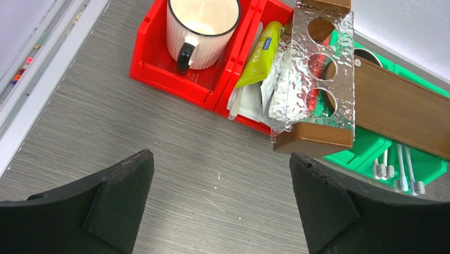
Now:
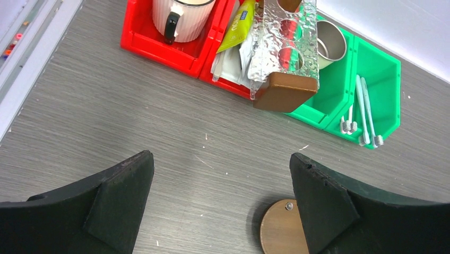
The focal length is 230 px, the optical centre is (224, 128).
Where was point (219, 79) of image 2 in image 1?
[237, 116]
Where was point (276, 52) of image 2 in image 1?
[304, 94]
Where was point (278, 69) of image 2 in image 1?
[306, 115]
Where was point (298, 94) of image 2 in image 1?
[329, 147]
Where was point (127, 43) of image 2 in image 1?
[136, 74]
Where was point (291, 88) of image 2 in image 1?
[321, 142]
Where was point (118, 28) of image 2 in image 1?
[129, 53]
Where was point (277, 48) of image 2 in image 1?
[305, 90]
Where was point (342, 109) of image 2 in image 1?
[376, 151]
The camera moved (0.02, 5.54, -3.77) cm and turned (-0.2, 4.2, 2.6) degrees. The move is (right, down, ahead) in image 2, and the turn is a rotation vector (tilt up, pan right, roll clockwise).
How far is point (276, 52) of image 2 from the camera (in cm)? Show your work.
Match in image 1: (304, 94)
Lens distortion: small
Corrected for the turn = (304, 94) rotated by (0.2, -4.2, -2.6) degrees = (284, 91)
Shift in y = 91 − 52 = 39 px
Pixels from centre = 91 − 128 = -37 px
Depth = (focal length × move down − pixels from centre × move ahead) ÷ shift = (230 × 5.54 − (-37) × (-3.77)) ÷ 39 = (1274.2 − 139.49) ÷ 39 = 1134.71 ÷ 39 = 29.1 cm
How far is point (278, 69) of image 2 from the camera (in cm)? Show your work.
Match in image 1: (306, 115)
Lens distortion: small
Corrected for the turn = (306, 115) rotated by (0.2, -4.2, -2.6) degrees = (287, 111)
Shift in y = 111 − 69 = 42 px
Pixels from centre = 111 − 128 = -17 px
Depth = (focal length × move down − pixels from centre × move ahead) ÷ shift = (230 × 5.54 − (-17) × (-3.77)) ÷ 42 = (1274.2 − 64.09) ÷ 42 = 1210.11 ÷ 42 = 28.8 cm
